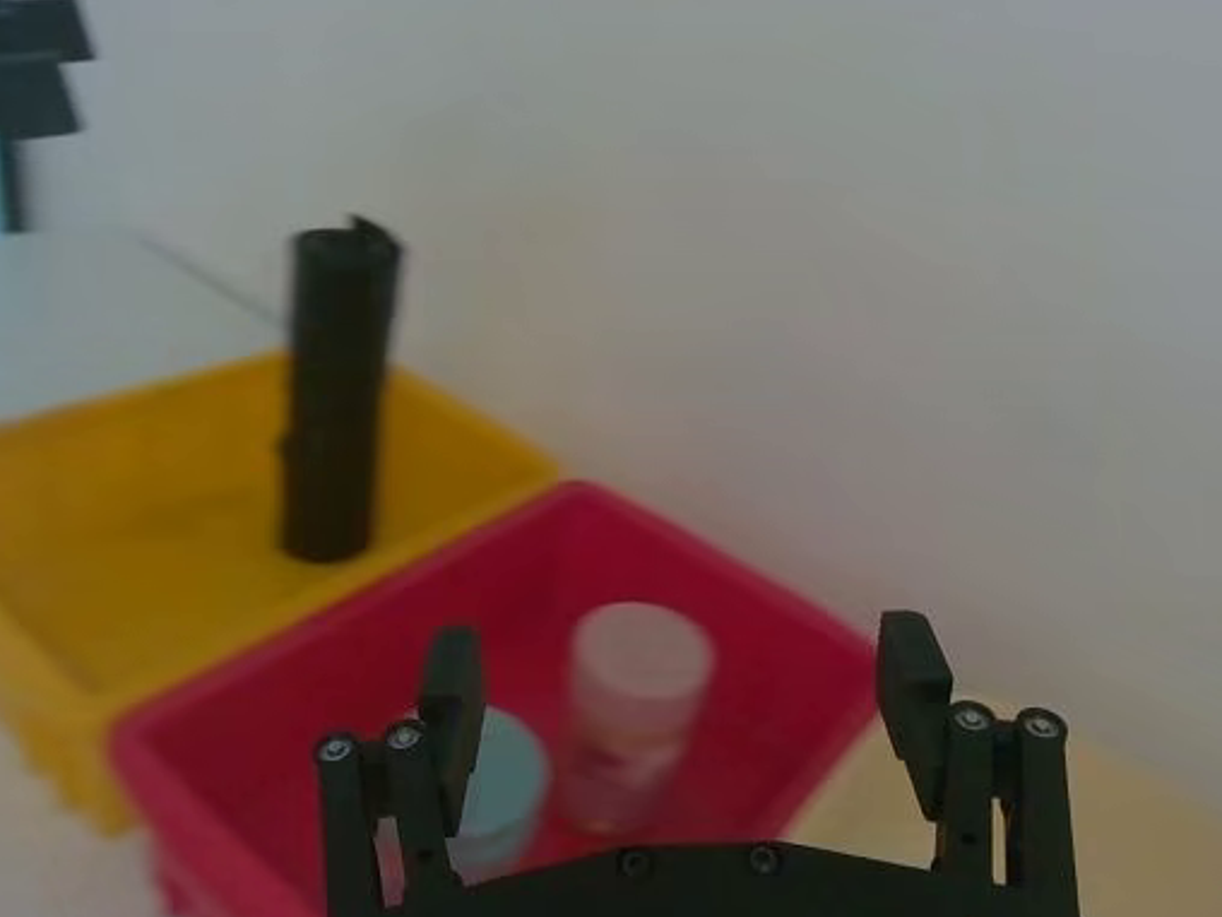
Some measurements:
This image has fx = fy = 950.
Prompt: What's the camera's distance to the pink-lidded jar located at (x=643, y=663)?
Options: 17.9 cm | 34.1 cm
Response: 34.1 cm

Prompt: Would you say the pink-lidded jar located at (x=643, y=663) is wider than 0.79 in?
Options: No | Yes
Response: Yes

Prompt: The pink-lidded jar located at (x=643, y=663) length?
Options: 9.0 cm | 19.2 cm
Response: 9.0 cm

